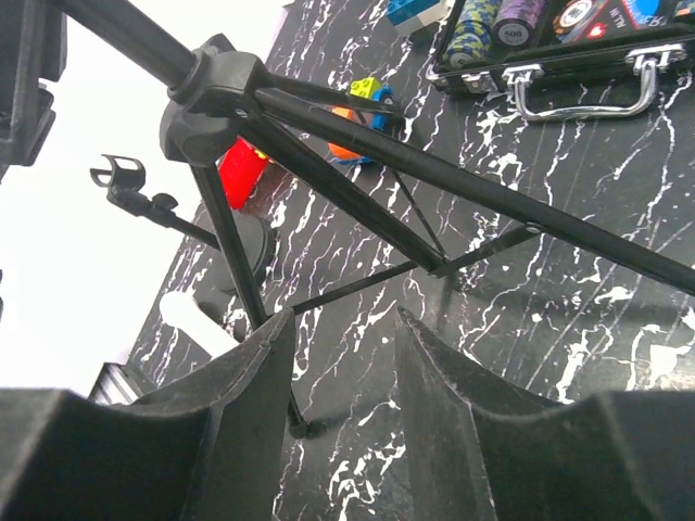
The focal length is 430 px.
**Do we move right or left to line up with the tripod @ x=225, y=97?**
Left

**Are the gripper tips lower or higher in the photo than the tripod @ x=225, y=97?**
Lower

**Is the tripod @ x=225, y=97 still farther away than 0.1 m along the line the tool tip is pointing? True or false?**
False

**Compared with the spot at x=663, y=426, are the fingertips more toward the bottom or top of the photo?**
Top

